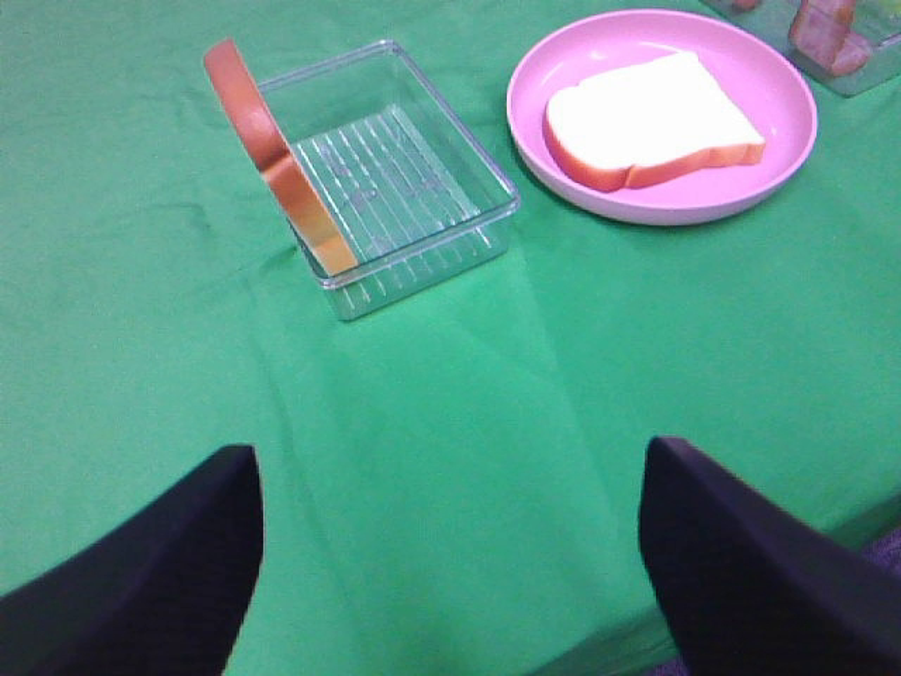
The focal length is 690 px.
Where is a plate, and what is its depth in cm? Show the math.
Position in the image: (765, 85)
Opposite edges: (508, 117), (815, 117)
Apparent span = 815 − 508 = 307 px
Real span ≈ 20.5 cm
Distance from the camera = focal length × real span / apparent span = 690 × 20.5 / 307 = 46.1 cm
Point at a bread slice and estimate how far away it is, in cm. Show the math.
Position in the image: (642, 126)
Opposite edges: (547, 143), (733, 103)
Apparent span = √((733 − 547)² + (143 − 103)²) = 190 px
Real span ≈ 13.1 cm
Distance from the camera = focal length × real span / apparent span = 690 × 13.1 / 190 = 47.6 cm
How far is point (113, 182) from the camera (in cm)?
51.5
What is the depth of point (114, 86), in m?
0.58
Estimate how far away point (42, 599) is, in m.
0.07
